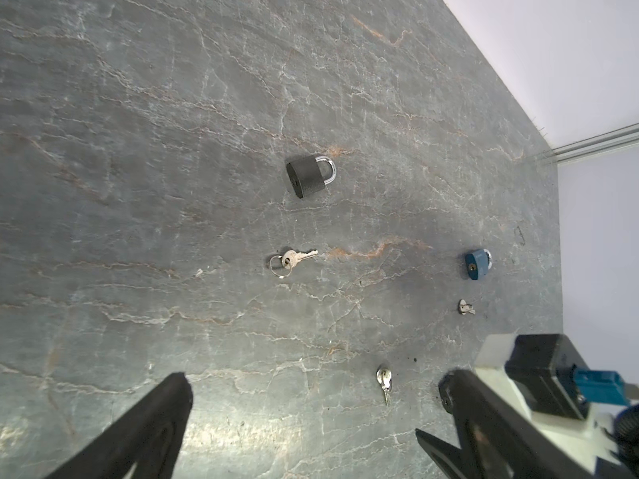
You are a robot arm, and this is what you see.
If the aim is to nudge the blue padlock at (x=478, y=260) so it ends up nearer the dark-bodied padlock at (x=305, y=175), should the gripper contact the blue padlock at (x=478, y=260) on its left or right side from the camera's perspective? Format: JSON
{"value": "right"}
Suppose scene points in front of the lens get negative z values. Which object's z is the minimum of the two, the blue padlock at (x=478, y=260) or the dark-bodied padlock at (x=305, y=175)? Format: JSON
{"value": "the blue padlock"}
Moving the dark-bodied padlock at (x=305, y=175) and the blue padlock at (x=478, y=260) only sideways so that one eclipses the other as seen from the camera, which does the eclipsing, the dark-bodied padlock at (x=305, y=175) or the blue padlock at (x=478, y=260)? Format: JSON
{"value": "the dark-bodied padlock"}
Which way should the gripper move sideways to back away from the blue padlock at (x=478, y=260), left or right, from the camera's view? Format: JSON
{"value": "left"}
